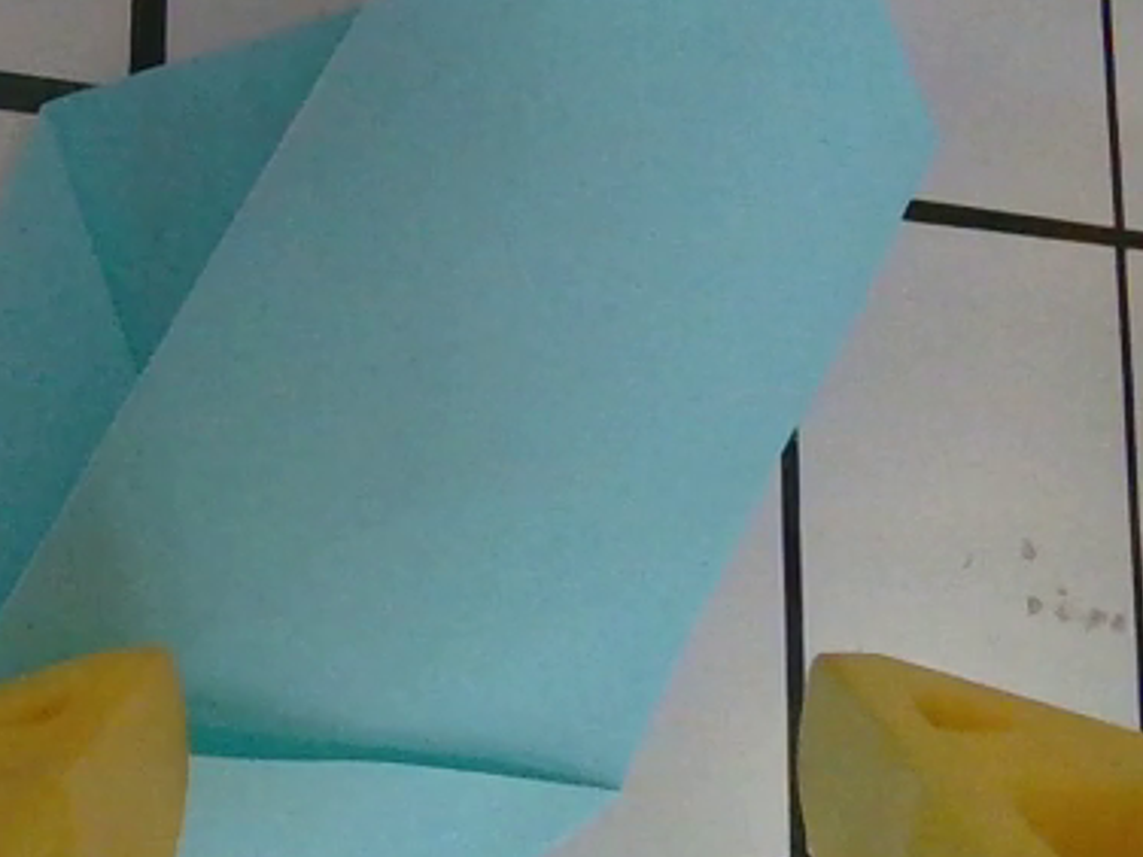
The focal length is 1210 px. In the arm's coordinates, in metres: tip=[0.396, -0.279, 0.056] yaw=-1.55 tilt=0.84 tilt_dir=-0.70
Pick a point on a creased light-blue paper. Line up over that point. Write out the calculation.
Creased light-blue paper: at (311, 478)
Spot straight below the gripper: (283, 645)
Gap right in the picture ≈ 0.001 m
Gap up in the picture ≈ 0.017 m
Picture right, in the arm's axes = (cos(yaw), sin(yaw)) = (cos(-1.55), sin(-1.55)) = (0.021, -1.000)
Picture up, in the arm's axes = (-sin(yaw), cos(yaw)) = (1.000, 0.021)
Move = gap right × picture right + gap up × picture up = 0.001 × (0.021, -1.000) + 0.017 × (1.000, 0.021) = (0.017, -0.001) m
Goal = tip + move = (0.396, -0.279) + (0.017, -0.001) = (0.413, -0.280) m
Distance to move = √(0.017² + (-0.001)²) = 0.017 m
Lined up already (within 0.02 m)? 0.017 < 0.02, so yes
